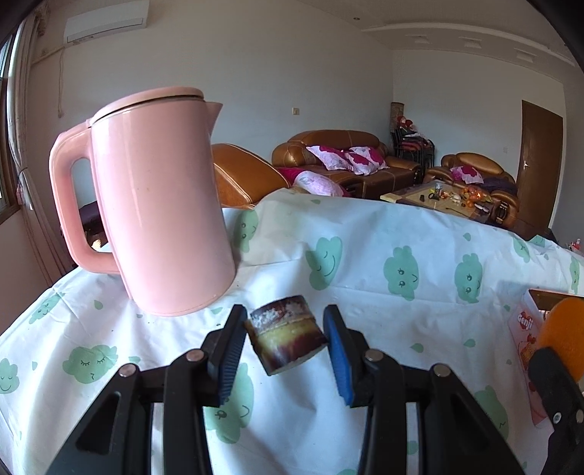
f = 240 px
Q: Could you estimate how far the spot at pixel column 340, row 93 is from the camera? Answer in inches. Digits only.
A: 114.3
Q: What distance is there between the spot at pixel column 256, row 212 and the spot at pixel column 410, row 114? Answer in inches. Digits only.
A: 186.4
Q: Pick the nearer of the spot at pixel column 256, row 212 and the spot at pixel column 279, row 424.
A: spot at pixel column 279, row 424
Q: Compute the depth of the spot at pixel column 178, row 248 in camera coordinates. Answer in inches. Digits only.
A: 7.8
